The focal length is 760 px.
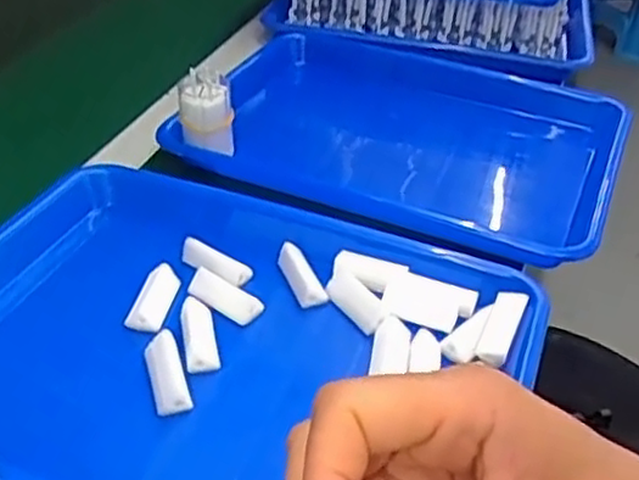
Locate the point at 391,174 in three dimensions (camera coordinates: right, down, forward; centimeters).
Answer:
(5.8, -5.2, 61.2)

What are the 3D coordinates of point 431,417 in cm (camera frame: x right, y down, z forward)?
(3.0, 4.7, 20.4)

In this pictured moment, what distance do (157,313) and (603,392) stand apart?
498 mm

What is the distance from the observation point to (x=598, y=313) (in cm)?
205.9

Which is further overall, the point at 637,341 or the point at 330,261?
the point at 637,341

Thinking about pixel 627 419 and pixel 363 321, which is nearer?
pixel 363 321

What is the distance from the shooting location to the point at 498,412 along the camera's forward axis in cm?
20.6

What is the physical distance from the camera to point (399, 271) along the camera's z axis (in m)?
0.48

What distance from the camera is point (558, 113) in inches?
27.00

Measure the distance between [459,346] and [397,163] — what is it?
0.23 metres

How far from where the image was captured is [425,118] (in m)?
0.72

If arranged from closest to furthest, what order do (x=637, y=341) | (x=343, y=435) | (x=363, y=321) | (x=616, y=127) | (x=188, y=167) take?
(x=343, y=435)
(x=363, y=321)
(x=188, y=167)
(x=616, y=127)
(x=637, y=341)

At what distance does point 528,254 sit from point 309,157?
33.6 cm

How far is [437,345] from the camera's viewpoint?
435 mm

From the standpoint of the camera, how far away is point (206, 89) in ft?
1.85

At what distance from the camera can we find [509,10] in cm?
75.6

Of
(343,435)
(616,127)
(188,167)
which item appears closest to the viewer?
(343,435)

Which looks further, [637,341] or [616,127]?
[637,341]

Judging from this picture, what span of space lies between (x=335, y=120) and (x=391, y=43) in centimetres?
9.3

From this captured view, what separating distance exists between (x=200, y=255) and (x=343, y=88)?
1.091 ft

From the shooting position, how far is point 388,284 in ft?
1.54

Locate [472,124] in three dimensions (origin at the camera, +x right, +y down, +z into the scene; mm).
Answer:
(143, -108, 712)

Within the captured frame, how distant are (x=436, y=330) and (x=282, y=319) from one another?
0.09m
